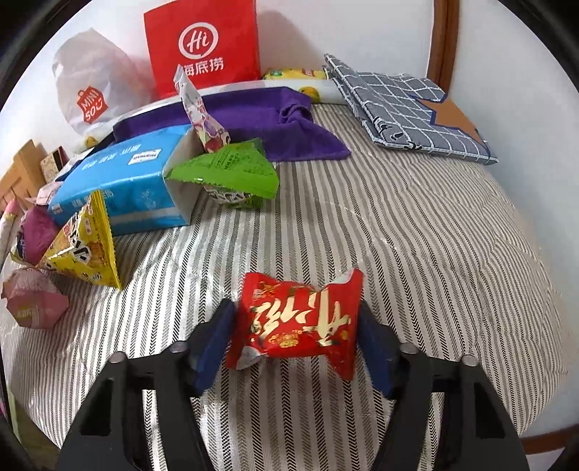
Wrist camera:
Q1. Tell me which of the surface at (154, 400) and the surface at (330, 111) is more distant from the lens.
A1. the surface at (330, 111)

Q2. How far off is the surface at (304, 333) from whoever took this picture?
A2. roughly 9.4 centimetres

Q3. The surface at (470, 324) and the surface at (330, 111): distance?
A3. roughly 36.2 centimetres

Q4. how far apart the surface at (304, 333) and the surface at (310, 164)
A4. roughly 16.9 centimetres

